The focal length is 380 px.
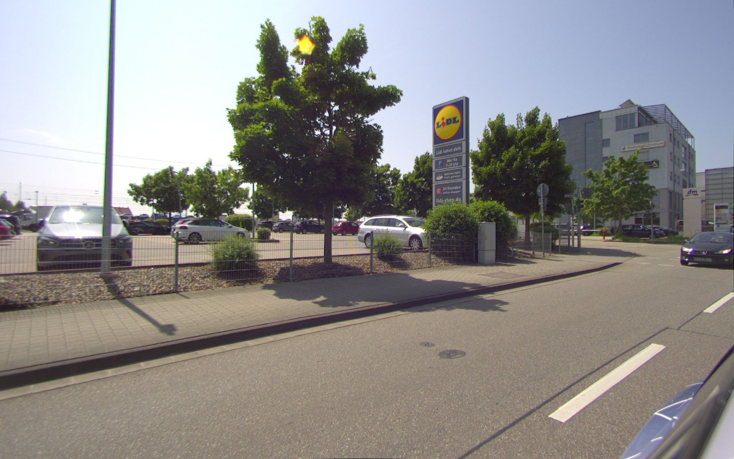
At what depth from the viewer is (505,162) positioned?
74.2 ft

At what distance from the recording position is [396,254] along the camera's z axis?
11765 millimetres

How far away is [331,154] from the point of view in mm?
8662

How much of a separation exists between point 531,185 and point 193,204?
85.9ft

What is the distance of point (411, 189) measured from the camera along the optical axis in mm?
36805

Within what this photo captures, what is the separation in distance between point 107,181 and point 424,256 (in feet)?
30.5

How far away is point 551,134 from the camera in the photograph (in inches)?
885

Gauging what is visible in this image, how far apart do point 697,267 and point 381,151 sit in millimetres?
12923

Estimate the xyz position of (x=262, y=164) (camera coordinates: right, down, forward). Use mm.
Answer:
(-2286, -1337, 8662)

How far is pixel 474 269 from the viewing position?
11593 millimetres

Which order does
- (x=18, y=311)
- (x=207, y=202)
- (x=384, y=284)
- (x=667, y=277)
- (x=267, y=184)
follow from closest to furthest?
(x=18, y=311) < (x=384, y=284) < (x=267, y=184) < (x=667, y=277) < (x=207, y=202)

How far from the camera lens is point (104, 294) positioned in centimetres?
679

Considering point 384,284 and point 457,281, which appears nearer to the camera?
point 384,284

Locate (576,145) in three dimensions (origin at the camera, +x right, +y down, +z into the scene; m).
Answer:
(37.11, -13.22, 65.71)

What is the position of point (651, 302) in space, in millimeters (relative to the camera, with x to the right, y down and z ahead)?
(5732, 1481, 7517)

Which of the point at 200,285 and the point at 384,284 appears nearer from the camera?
the point at 200,285

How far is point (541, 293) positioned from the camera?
8.41m

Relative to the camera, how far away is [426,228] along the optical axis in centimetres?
1435

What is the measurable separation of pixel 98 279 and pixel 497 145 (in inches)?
878

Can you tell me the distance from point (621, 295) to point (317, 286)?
21.7ft

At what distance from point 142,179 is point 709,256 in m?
46.6

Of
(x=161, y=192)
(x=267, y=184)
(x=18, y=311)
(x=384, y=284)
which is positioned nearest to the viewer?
(x=18, y=311)
